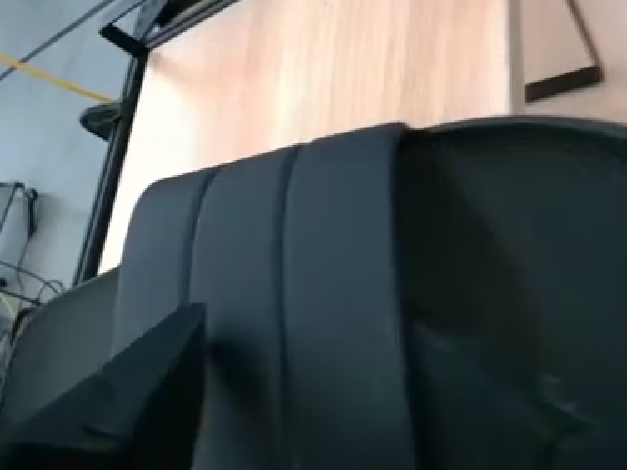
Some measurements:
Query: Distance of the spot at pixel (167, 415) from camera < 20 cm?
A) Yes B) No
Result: A)
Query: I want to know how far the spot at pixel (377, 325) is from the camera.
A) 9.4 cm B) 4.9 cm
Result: A)
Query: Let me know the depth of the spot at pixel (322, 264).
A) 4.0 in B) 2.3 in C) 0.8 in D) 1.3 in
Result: A)
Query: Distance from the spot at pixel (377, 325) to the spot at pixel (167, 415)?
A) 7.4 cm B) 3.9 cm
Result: B)
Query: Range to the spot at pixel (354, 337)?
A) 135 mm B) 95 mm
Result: B)
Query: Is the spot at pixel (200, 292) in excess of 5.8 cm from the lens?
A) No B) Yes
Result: B)
